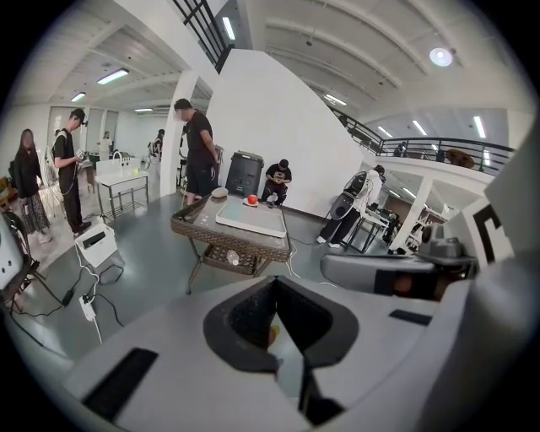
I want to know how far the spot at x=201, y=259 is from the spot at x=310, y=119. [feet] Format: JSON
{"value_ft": 10.5}
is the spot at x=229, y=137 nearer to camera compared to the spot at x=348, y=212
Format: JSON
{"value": false}
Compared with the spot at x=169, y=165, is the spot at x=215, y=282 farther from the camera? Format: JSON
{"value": false}
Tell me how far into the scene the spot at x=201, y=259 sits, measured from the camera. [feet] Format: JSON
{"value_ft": 2.5}
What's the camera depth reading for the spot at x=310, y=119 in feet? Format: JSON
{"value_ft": 7.8}
